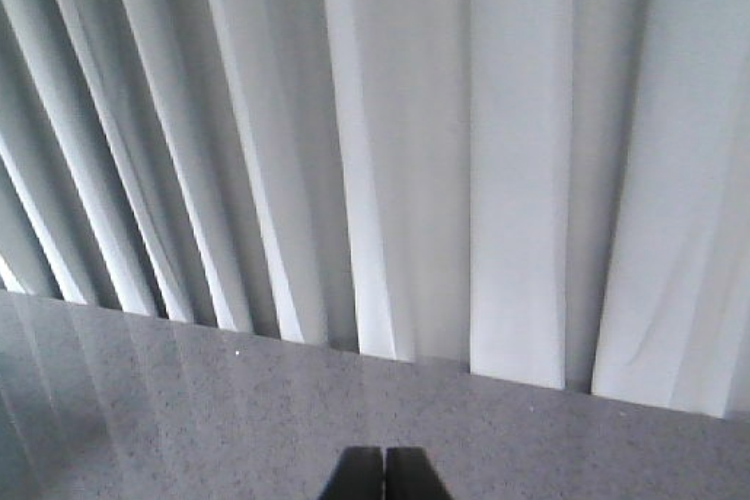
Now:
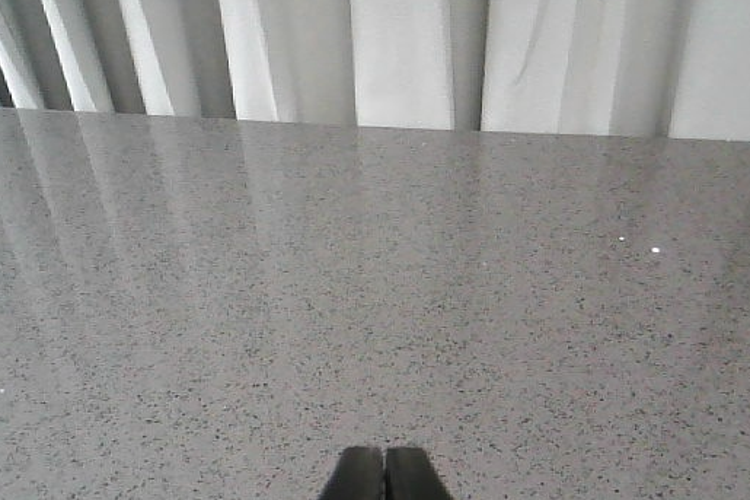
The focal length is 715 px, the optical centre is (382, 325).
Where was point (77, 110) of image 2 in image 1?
[221, 328]
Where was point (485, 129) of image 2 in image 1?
[596, 394]
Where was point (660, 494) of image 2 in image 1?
out of view
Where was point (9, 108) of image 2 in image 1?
[164, 319]
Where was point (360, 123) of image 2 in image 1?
[473, 372]
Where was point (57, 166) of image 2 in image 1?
[199, 406]
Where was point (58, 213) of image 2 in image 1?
[196, 472]
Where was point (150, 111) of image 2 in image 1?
[284, 337]
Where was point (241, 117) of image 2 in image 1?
[363, 352]
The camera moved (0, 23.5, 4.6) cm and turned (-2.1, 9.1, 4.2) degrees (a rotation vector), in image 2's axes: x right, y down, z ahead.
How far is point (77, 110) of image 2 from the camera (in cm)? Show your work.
Match in image 1: (221, 328)
Lens distortion: small
With the camera's turn undone = (221, 328) rotated by (2.1, -9.1, -4.2) degrees = (96, 318)
Shift in y = 318 − 110 = 208 px
Pixels from centre = 318 − 325 = -7 px
Depth = (focal length × move down − pixels from centre × move ahead) ÷ shift = (715 × 23.5 − (-7) × 4.6) ÷ 208 = (16802.5 − (-32.2)) ÷ 208 = 16834.7 ÷ 208 = 80.9 cm
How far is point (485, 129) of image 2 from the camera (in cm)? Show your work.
Match in image 1: (596, 394)
Lens distortion: small
With the camera's turn undone = (596, 394) rotated by (2.1, -9.1, -4.2) degrees = (480, 355)
Shift in y = 355 − 129 = 226 px
Pixels from centre = 355 − 325 = 30 px
Depth = (focal length × move down − pixels from centre × move ahead) ÷ shift = (715 × 23.5 − 30 × 4.6) ÷ 226 = (16802.5 − 138) ÷ 226 = 16664.5 ÷ 226 = 73.7 cm
